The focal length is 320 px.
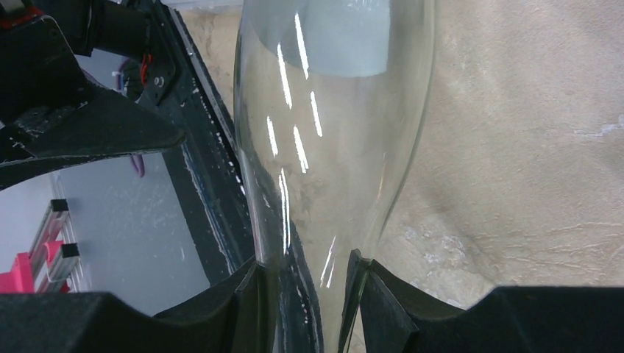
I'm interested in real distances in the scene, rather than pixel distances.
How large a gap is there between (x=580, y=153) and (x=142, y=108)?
0.804 feet

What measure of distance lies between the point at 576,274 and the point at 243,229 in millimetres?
272

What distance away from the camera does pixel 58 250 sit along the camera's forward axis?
0.658 m

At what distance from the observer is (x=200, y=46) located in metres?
0.381

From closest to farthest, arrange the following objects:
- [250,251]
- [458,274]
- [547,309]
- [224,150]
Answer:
[547,309], [458,274], [250,251], [224,150]

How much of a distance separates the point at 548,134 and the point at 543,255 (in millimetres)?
68

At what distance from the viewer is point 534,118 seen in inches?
7.09

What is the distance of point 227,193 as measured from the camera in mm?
350

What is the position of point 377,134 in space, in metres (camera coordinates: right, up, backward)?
(0.046, 0.035, -0.245)

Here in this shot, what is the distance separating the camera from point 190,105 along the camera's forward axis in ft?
1.283

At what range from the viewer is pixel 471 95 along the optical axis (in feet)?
0.656

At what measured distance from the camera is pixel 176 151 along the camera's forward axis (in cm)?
40.4

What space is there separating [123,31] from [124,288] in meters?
0.390

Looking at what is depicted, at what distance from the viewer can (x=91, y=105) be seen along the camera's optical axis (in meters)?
0.181

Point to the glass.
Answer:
(331, 132)

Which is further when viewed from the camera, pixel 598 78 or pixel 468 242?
pixel 468 242

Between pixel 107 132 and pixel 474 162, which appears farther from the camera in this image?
pixel 474 162

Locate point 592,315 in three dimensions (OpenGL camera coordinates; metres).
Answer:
(0.028, -0.014, -0.032)
